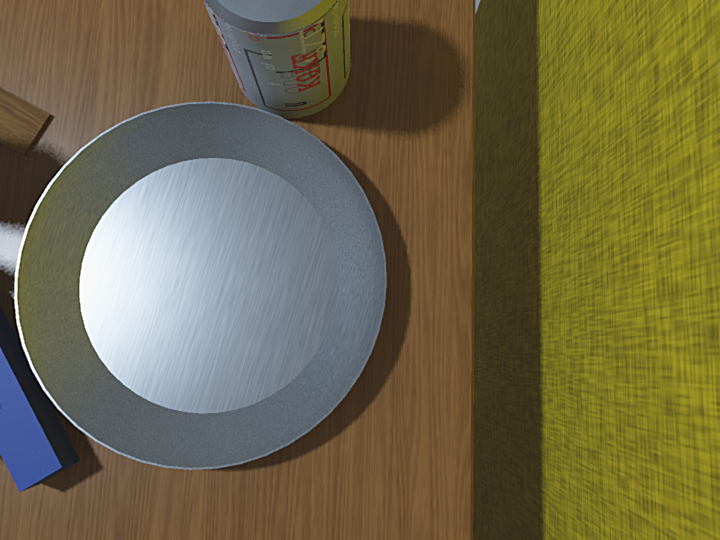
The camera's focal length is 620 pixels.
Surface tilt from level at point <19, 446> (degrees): 0°
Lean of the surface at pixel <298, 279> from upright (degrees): 90°
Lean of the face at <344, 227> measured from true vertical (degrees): 57°
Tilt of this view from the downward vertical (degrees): 8°
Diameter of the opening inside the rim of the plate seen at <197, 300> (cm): 21.2 cm
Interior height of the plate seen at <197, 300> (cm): 1.9 cm
